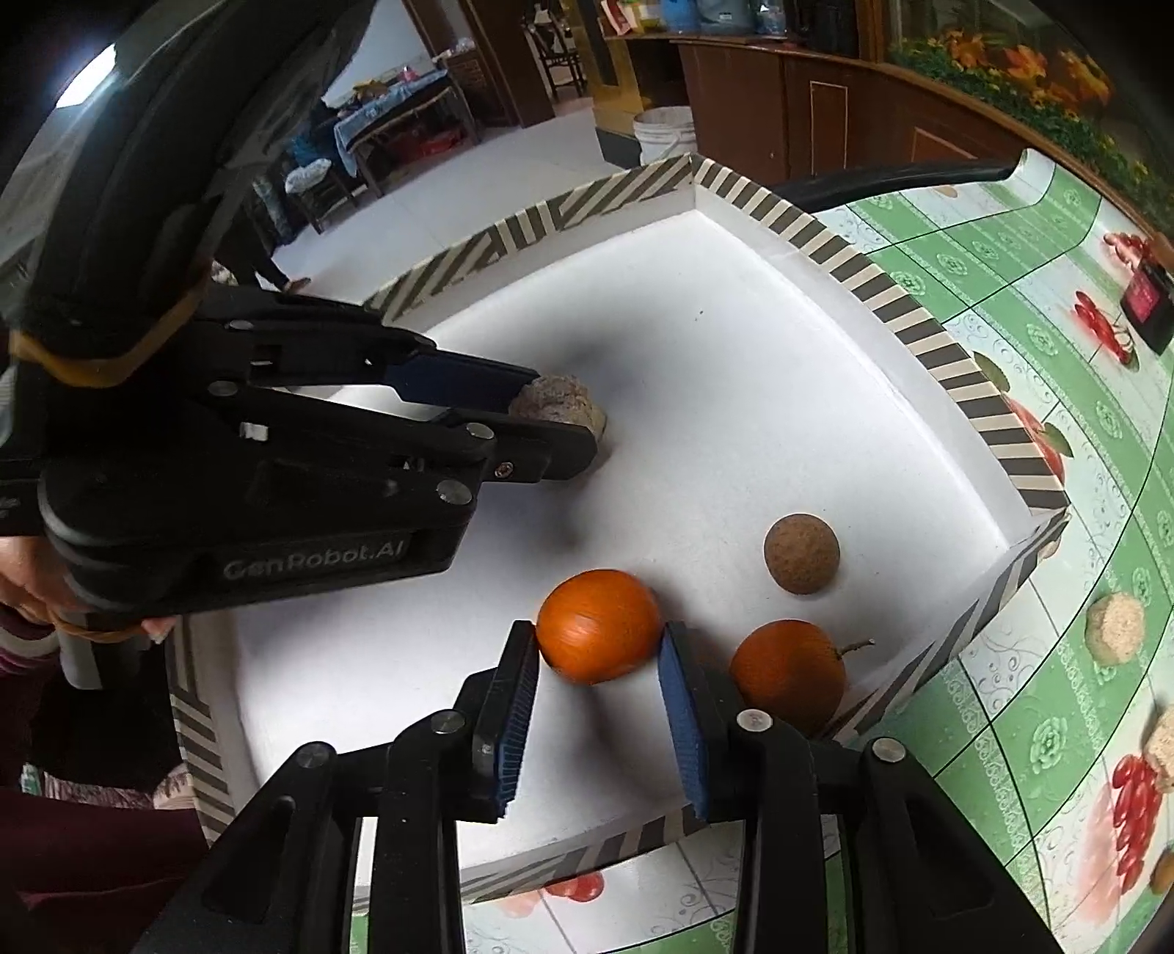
Input: To line the dull orange round fruit at (x=601, y=617) up horizontally with the brown round fruit at (x=800, y=548) in the image, which way should it slide, right or left?
Output: right
Input: Turn the picture a quarter turn clockwise: would the dull orange round fruit at (x=601, y=617) be above or below the brown round fruit at (x=800, y=548)?
Output: above
